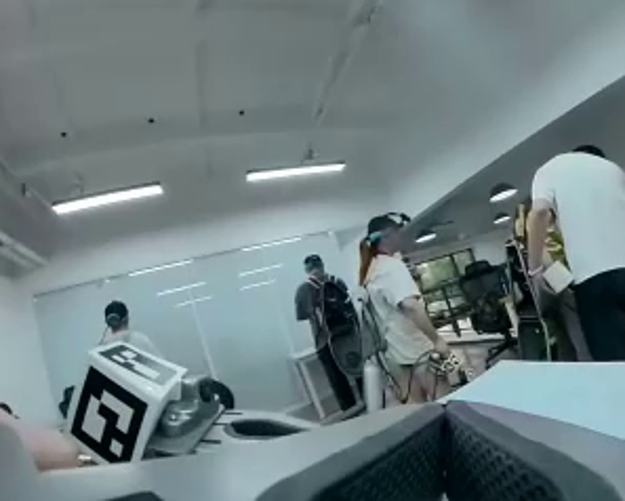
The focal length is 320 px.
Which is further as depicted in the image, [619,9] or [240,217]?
[240,217]

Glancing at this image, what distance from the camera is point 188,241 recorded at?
474.4cm

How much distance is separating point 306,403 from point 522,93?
4635 millimetres

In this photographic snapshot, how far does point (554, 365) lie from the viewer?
60.9 centimetres

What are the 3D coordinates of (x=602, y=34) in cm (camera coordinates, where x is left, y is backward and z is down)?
(-215.8, -153.4, -186.3)

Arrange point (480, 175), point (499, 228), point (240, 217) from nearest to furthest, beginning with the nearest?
point (480, 175) < point (240, 217) < point (499, 228)

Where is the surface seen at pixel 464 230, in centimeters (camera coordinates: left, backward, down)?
(-299.7, -592.4, -41.2)

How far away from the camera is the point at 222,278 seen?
183.70 inches

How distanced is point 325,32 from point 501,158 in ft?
7.845

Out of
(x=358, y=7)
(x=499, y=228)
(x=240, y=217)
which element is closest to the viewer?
(x=358, y=7)

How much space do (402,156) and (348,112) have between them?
1.172 metres

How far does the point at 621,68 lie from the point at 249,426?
122.36 inches

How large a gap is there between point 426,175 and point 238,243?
286.1 centimetres

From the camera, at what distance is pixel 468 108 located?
3265mm

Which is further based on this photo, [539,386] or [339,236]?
[339,236]

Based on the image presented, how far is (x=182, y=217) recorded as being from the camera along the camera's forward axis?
481.7cm

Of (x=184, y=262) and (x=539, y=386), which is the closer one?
(x=539, y=386)

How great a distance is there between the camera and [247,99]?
151.43 inches

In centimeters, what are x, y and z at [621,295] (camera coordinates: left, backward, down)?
(-110.3, -78.6, 18.6)

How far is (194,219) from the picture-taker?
4.840 metres

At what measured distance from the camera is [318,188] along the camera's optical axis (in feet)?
17.354

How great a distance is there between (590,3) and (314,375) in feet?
16.336

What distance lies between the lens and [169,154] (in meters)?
4.358
